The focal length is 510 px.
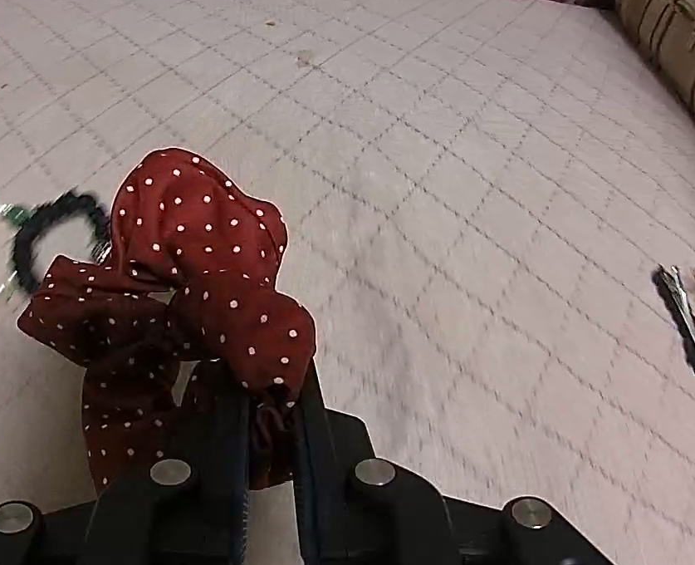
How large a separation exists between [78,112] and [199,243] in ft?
0.673

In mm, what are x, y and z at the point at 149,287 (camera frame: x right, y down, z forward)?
(-48, 2, 119)

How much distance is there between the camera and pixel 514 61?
358mm

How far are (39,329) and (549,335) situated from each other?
0.211 meters

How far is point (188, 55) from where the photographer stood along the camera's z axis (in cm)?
30.0

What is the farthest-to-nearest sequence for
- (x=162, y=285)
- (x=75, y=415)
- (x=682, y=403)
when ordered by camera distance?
(x=682, y=403)
(x=75, y=415)
(x=162, y=285)

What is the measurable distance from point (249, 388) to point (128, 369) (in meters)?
0.040

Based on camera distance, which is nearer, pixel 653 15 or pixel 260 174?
pixel 260 174

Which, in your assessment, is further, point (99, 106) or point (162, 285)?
point (99, 106)

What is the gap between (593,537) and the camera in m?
0.178

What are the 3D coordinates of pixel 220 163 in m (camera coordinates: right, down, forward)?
(-0.065, -0.062, 0.254)

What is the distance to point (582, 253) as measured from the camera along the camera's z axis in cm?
26.1

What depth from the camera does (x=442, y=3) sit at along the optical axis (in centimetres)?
40.1

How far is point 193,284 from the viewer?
11.6cm

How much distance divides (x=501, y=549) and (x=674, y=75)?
50.9cm

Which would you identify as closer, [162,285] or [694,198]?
[162,285]

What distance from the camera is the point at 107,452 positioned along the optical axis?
11.1cm

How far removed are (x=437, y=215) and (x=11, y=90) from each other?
0.276 metres

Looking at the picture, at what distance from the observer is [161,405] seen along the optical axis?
11.8 cm

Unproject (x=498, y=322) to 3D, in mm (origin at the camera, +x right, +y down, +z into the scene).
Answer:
(70, 19, 229)

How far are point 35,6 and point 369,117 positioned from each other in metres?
0.304

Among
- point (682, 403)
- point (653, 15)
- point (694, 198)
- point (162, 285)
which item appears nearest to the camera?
point (162, 285)

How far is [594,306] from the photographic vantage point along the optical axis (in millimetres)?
243
